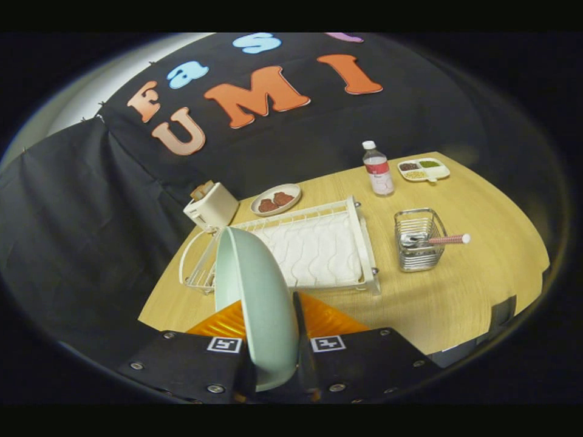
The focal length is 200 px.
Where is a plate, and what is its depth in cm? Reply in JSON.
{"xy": [288, 189], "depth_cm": 73.3}
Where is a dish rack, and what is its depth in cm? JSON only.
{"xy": [315, 237], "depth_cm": 47.4}
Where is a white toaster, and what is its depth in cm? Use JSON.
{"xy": [209, 211], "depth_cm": 67.8}
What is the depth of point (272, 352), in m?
0.076
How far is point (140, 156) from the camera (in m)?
0.879
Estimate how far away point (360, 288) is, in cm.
31.9
